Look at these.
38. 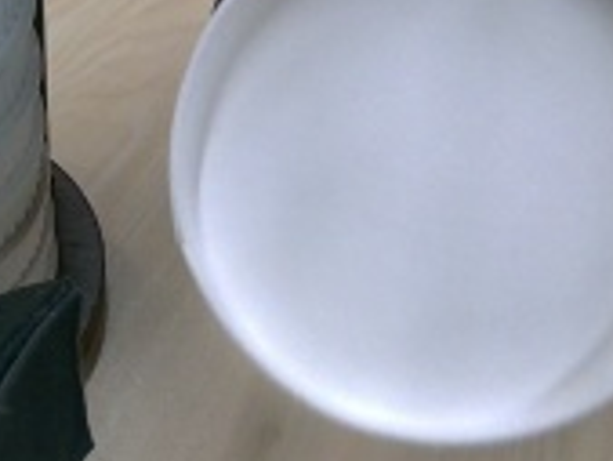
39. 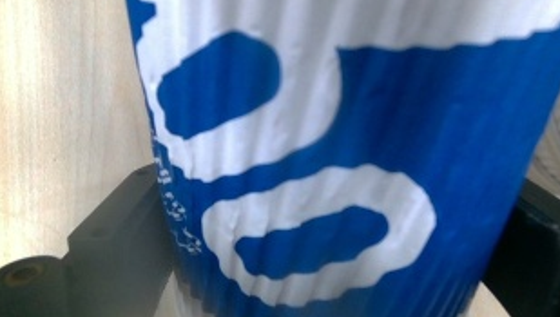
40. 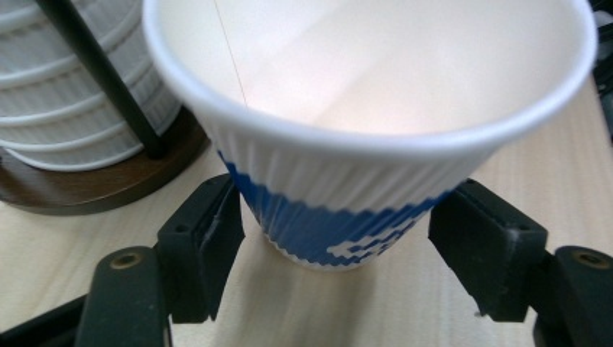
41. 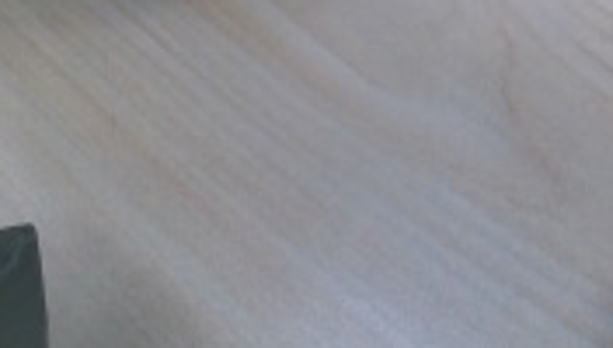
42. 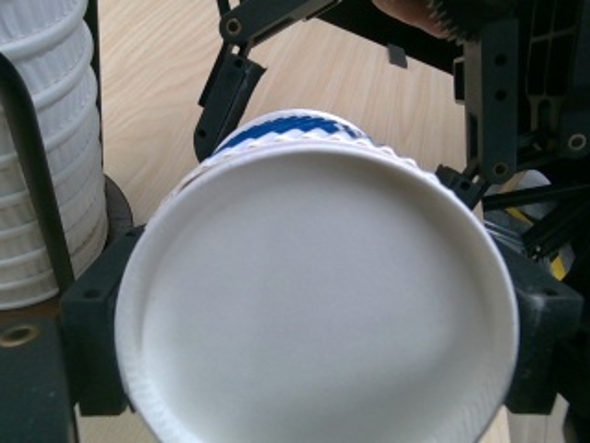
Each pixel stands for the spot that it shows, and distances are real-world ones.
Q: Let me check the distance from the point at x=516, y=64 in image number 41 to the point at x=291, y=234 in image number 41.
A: 4.9 centimetres
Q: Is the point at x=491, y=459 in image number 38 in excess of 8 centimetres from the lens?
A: yes
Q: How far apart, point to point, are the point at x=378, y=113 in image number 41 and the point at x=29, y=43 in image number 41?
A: 6.0 centimetres
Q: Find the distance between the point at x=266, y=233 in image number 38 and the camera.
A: 8.6 centimetres
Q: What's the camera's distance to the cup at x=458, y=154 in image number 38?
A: 8.5 centimetres
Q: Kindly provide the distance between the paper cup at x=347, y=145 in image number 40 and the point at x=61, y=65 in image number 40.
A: 9.0 centimetres
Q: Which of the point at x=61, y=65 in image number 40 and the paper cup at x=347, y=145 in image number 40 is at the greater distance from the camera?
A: the point at x=61, y=65 in image number 40
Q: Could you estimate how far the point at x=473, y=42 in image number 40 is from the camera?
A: 7.0 centimetres
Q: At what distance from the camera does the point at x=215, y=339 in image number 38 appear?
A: 20.9 centimetres
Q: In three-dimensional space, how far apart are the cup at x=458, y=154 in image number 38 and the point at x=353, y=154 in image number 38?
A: 1.1 centimetres
